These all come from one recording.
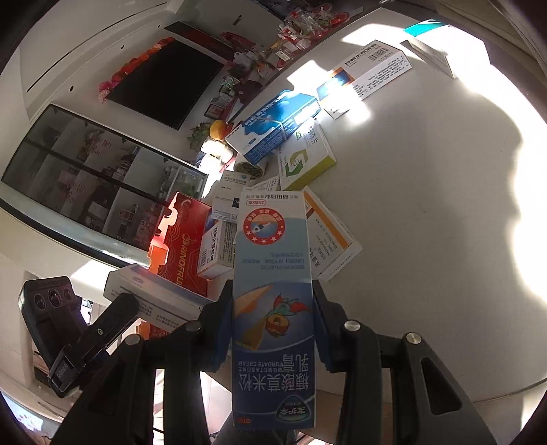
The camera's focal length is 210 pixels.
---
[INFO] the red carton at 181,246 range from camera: 34.2 cm
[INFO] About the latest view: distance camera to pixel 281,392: 7.7 cm
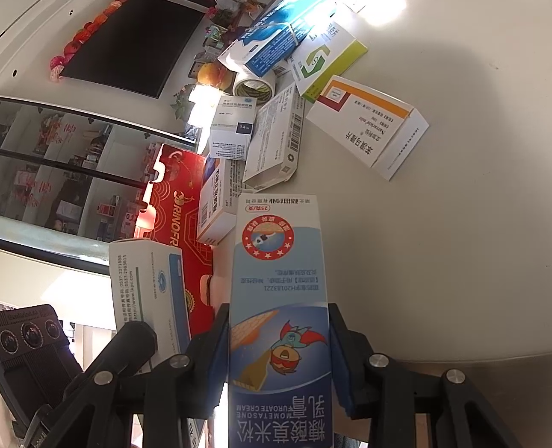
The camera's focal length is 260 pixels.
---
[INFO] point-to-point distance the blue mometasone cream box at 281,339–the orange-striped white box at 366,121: 11.8 cm
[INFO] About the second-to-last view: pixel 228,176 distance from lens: 30.3 cm
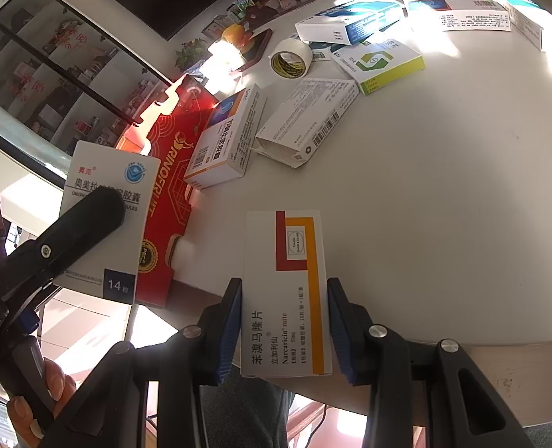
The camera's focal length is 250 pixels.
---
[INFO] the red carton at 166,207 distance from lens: 25.3 cm
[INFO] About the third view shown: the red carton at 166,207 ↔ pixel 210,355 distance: 21.7 cm
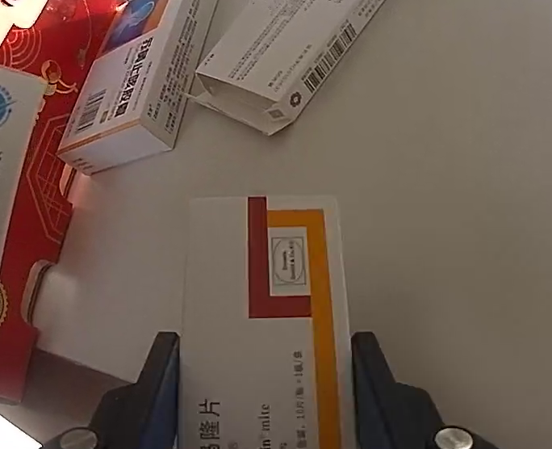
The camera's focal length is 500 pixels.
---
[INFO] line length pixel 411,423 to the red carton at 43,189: 25.2 cm
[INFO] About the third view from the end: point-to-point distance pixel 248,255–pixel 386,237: 7.0 cm
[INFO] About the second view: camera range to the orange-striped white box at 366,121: 13.1 cm
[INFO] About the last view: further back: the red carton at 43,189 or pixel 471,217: the red carton at 43,189
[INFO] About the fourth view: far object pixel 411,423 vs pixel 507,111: pixel 507,111
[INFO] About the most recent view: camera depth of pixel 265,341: 11.1 cm
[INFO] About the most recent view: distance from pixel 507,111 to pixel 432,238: 5.4 cm
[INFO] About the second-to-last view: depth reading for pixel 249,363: 9.4 cm
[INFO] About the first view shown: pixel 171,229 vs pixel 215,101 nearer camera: pixel 171,229
